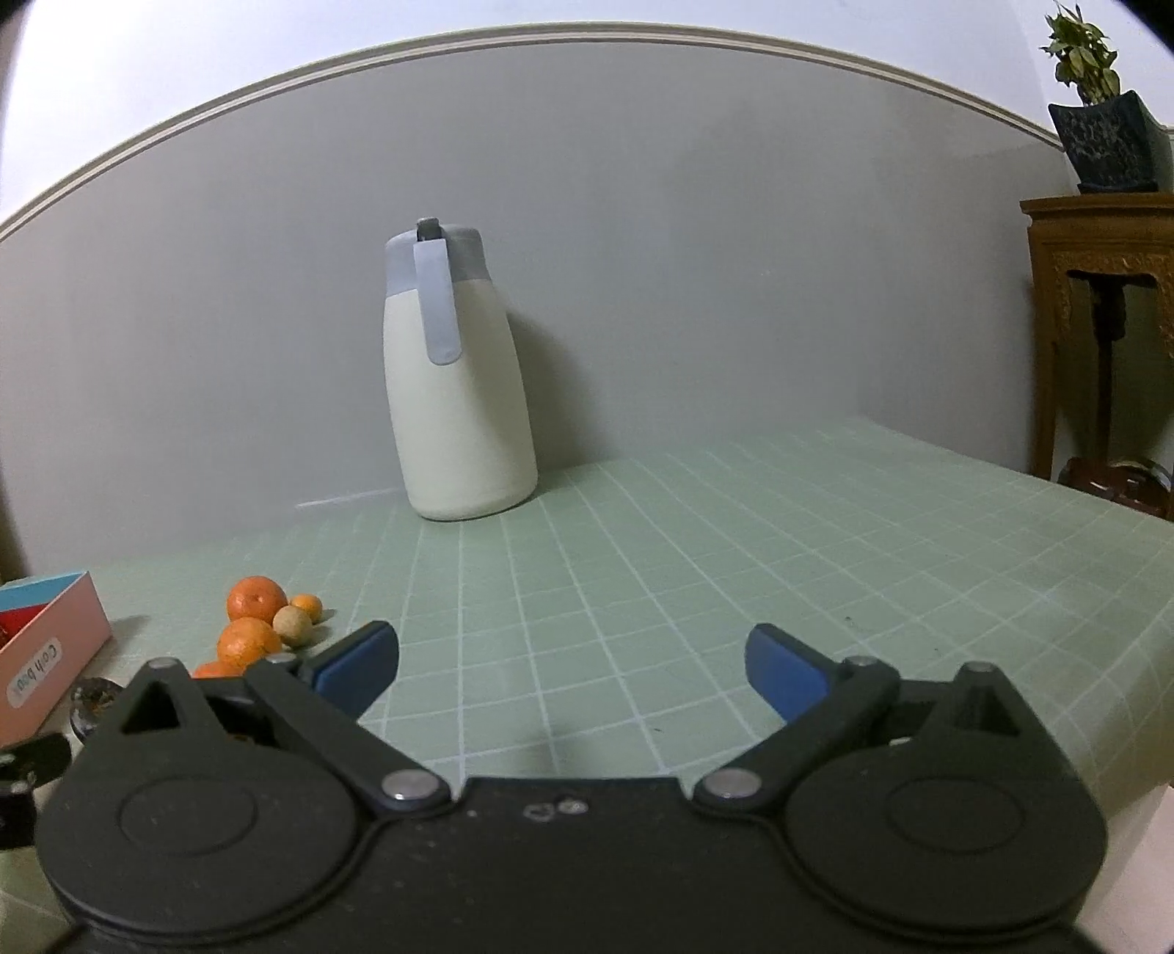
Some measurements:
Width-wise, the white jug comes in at 0.123 m.
